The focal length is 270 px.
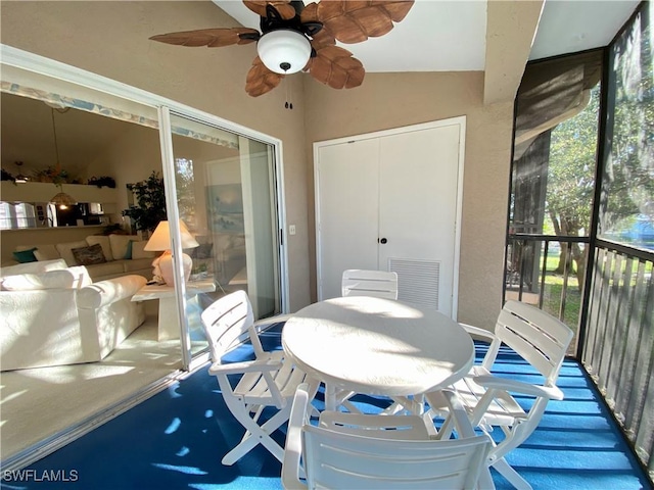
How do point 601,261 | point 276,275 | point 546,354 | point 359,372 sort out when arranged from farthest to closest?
point 276,275 > point 601,261 > point 546,354 > point 359,372

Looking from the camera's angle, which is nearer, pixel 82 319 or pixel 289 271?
pixel 82 319

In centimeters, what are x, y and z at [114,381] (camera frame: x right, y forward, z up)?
(-168, 212, -108)

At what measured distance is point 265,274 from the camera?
3.19 metres

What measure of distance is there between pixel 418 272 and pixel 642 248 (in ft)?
5.30

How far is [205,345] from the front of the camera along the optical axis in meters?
2.58

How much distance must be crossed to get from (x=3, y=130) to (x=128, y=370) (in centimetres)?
446

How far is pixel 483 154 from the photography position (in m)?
2.50

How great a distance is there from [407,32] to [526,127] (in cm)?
137

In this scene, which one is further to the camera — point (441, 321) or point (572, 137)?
point (572, 137)

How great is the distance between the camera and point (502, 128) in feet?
7.95

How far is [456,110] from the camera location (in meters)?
2.57

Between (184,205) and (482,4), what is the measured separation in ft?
8.63

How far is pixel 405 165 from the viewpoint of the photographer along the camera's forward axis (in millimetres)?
2848

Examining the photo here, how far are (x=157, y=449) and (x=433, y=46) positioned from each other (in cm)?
346

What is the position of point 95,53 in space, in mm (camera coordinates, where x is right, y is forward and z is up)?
(-1381, 1603, 1143)

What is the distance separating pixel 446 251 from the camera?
2.77 m

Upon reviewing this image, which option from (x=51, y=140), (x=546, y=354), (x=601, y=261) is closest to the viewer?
(x=546, y=354)

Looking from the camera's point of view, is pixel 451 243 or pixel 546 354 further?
pixel 451 243

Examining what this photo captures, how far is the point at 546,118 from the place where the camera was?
2371 millimetres

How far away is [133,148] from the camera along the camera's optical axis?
4781mm

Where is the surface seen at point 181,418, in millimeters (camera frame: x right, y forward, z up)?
(-967, 1783, -1150)

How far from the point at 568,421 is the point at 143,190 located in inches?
212
